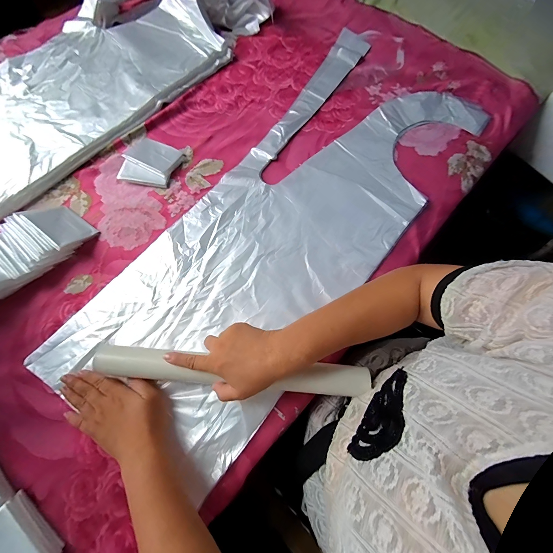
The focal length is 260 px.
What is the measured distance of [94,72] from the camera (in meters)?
0.534

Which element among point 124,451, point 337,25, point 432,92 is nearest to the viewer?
point 124,451

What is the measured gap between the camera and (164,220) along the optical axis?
44.9 cm

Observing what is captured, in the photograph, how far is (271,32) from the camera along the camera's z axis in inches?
23.30

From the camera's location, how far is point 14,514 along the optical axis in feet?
0.990

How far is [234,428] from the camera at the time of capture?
0.347m

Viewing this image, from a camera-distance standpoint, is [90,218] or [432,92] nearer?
[90,218]

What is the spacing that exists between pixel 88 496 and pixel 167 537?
14.5cm

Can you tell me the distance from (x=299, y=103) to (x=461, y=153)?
329 mm

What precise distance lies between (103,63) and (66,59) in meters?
0.072

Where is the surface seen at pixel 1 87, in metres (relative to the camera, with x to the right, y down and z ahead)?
(-0.535, -0.367, 0.508)

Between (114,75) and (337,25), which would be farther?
(337,25)

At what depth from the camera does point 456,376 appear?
0.748 feet

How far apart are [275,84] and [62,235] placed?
494mm

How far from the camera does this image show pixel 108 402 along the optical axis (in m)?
0.339

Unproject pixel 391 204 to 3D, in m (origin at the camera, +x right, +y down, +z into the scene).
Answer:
(0.202, -0.126, 0.456)

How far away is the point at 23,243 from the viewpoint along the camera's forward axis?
394 mm

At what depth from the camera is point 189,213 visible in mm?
448

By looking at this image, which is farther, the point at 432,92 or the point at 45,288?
the point at 432,92

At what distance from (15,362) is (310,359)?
41.2cm

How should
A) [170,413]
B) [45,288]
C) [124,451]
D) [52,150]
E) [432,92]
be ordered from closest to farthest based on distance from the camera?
[124,451]
[170,413]
[45,288]
[52,150]
[432,92]

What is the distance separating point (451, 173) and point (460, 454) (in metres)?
0.480

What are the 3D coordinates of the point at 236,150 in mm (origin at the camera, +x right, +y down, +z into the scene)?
(-76, -238, 494)
